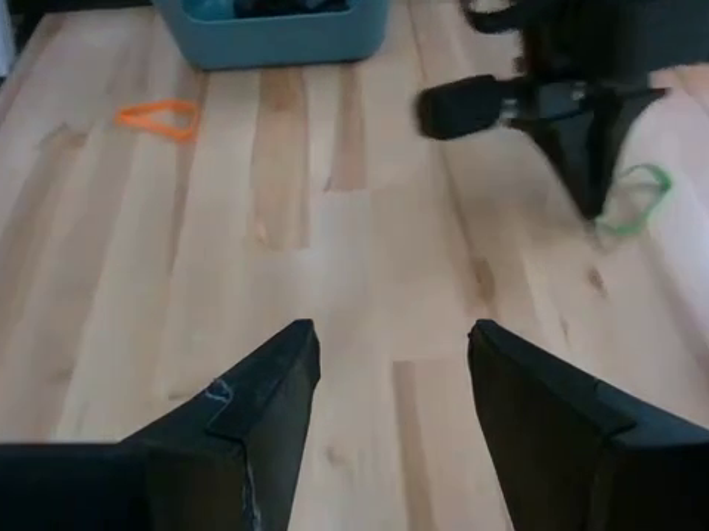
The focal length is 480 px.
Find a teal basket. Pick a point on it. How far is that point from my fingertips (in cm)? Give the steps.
Where the fingertips would meet: pixel (402, 343), depth ≈ 10.9 cm
Teal basket: pixel (322, 37), depth ≈ 39.5 cm
Ahead = object depth - fingertip depth = 39.5 - 10.9 = 28.6 cm
Right of the fingertips ≈ -3.8 cm
Down from the fingertips ≈ -20.3 cm
Distance = √(ahead² + right² + down²) = √(28.6² + (-3.8)² + (-20.3)²) = 35.3 cm
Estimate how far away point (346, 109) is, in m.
0.39
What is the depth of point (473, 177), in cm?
33.8
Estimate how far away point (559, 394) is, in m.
0.07
